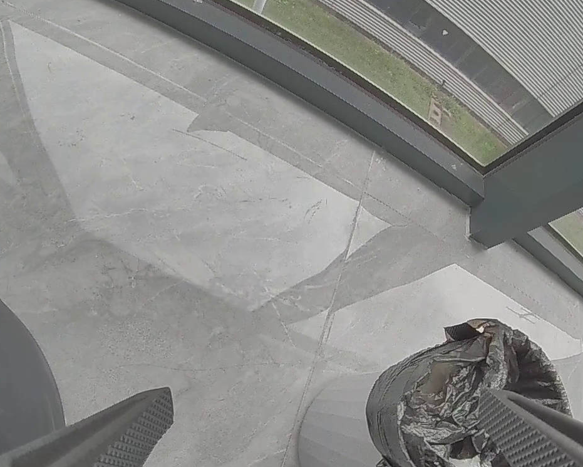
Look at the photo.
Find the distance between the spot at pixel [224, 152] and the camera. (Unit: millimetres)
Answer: roughly 474 mm
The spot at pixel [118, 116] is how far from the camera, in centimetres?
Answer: roughly 42.9 cm
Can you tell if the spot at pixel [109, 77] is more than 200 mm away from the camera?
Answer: yes
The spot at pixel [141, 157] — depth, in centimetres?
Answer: roughly 42.2 cm
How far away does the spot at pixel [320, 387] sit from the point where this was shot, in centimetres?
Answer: roughly 39.9 cm
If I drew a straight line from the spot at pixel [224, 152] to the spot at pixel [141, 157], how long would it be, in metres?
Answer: roughly 0.119 m
